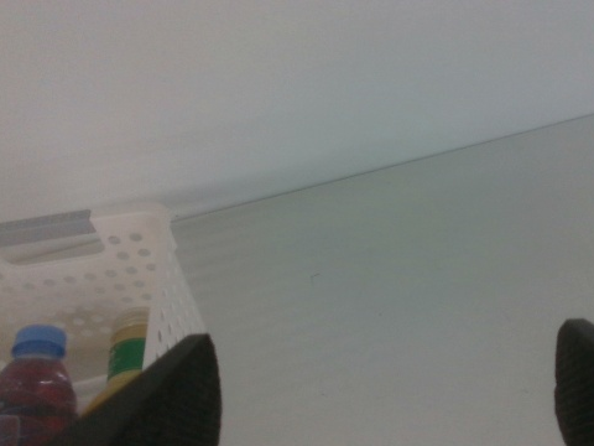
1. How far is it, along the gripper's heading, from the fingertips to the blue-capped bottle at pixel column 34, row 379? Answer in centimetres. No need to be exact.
20 centimetres
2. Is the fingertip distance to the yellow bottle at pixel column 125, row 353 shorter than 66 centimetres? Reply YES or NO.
YES
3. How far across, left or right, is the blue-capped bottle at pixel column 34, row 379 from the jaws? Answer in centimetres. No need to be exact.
Left by 22 centimetres
